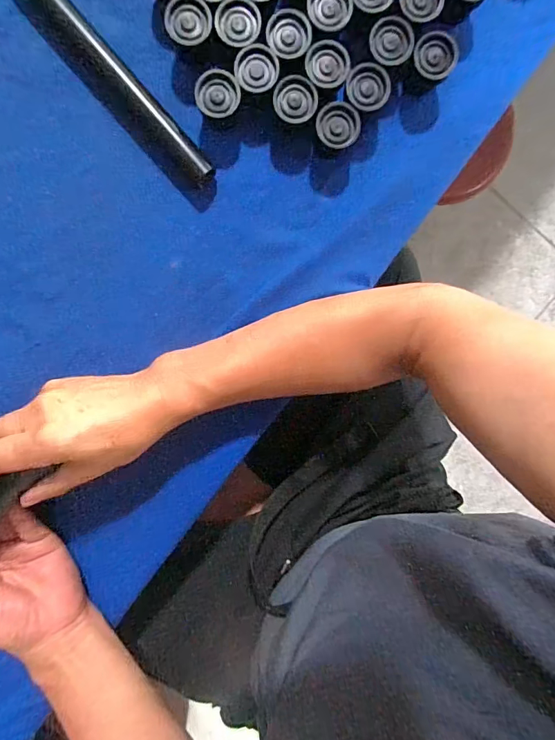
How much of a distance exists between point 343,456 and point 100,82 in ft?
1.446

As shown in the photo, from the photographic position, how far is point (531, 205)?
1.024 meters

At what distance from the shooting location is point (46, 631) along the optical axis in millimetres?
338

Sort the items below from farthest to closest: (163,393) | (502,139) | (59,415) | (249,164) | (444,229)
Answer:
(444,229)
(502,139)
(249,164)
(163,393)
(59,415)

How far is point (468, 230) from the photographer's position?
39.65 inches

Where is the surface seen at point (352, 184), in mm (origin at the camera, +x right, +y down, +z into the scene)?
(65, -167, 349)

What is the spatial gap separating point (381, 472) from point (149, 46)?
48.0 centimetres

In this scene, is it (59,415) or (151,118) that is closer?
(59,415)

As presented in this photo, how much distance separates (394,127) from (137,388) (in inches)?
12.30

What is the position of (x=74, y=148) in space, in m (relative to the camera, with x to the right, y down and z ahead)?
(-0.178, -0.195, 0.334)

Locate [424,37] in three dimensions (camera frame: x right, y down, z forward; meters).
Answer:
(0.114, -0.263, 0.303)

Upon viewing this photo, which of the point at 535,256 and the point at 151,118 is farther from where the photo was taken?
the point at 535,256

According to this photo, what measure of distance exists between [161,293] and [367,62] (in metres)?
0.254

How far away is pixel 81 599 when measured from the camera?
367 mm

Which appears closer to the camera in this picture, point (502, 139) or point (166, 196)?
point (166, 196)

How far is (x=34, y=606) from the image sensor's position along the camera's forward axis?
337 millimetres

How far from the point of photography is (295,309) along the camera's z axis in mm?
322

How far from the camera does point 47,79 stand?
31.8cm

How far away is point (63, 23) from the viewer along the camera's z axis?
0.297 m

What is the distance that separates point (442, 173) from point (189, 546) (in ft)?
1.644

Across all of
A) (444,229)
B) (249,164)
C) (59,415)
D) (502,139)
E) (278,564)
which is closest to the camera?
(59,415)

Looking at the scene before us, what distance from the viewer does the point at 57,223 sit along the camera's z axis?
0.346m

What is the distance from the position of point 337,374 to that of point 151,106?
26.6 cm
